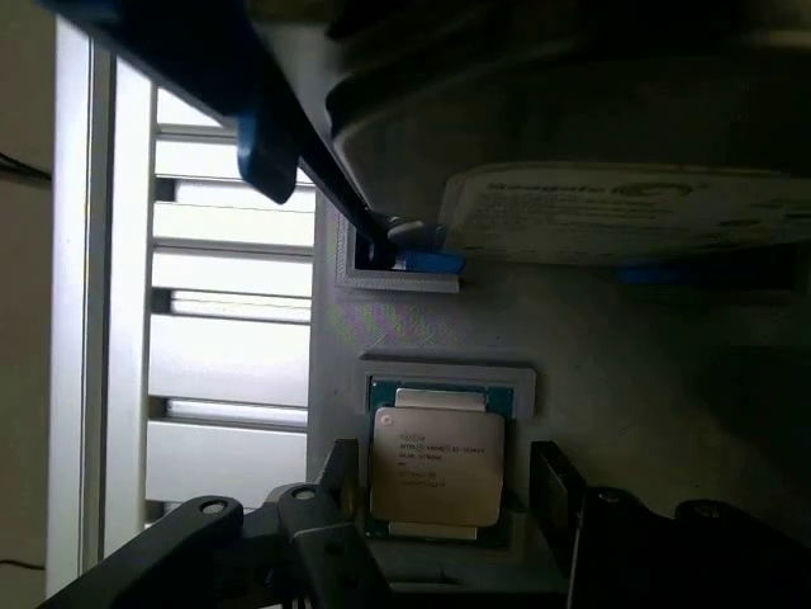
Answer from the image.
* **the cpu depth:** 15.4 centimetres.
